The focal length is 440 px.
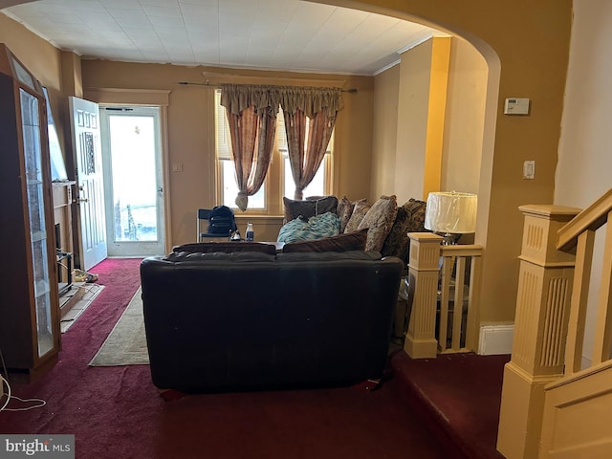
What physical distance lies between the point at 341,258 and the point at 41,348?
1954 millimetres

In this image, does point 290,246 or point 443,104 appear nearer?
point 290,246

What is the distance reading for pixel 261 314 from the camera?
2.35m

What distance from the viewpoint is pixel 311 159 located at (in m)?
5.87

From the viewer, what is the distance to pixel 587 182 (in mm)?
2455

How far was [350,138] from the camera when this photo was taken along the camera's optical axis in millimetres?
5996

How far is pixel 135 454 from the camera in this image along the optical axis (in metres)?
2.04

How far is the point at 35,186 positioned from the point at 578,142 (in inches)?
126

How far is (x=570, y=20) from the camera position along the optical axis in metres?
2.59

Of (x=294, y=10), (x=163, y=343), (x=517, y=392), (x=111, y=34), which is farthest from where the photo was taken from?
(x=111, y=34)

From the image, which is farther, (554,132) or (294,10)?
(294,10)

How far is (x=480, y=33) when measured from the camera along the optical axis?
253 centimetres

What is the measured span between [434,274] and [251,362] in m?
1.21

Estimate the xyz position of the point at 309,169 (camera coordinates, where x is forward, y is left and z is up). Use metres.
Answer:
(5.88, -0.04, 0.80)

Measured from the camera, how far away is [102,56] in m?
5.25

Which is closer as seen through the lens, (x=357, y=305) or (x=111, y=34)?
(x=357, y=305)

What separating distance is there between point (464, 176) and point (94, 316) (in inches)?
132

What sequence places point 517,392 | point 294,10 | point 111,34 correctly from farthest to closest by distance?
1. point 111,34
2. point 294,10
3. point 517,392

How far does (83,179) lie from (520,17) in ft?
15.0

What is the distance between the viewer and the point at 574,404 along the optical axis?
1483 mm

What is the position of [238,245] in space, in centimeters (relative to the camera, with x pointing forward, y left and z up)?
(253, 39, -9)

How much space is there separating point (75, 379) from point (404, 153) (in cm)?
354

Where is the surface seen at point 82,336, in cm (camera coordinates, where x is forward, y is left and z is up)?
(337, 171, -82)
